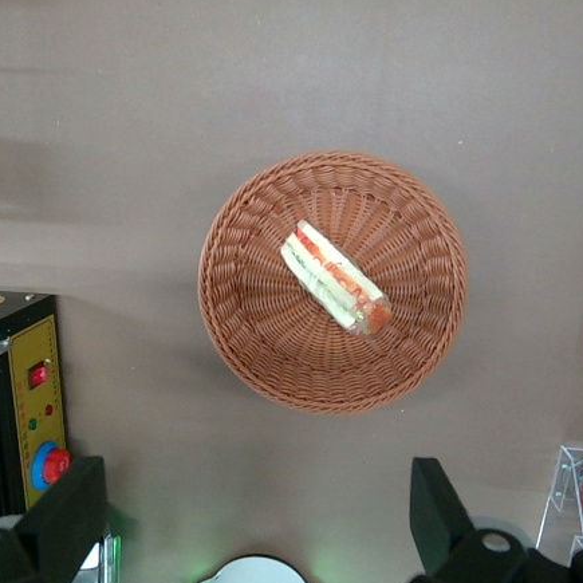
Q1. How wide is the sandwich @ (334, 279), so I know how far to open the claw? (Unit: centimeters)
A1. 5.0 cm

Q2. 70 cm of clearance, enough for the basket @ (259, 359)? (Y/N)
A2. Y

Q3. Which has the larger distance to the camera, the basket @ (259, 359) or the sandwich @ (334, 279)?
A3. the basket

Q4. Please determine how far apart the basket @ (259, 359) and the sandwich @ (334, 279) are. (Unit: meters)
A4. 0.156 m

